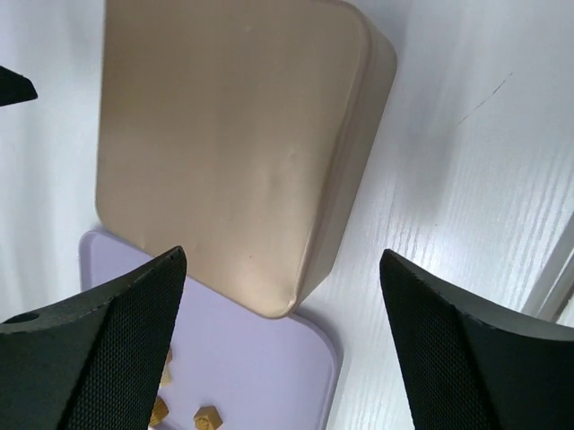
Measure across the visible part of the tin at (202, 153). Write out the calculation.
Real size: about 19.1 cm
Edge pixels: (98, 148), (366, 162)
Size in pixels = sqrt((366 - 98)^2 + (162 - 148)^2) = 268 px
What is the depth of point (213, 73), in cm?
19.8
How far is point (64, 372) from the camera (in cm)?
6.9
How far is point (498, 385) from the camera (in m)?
0.07
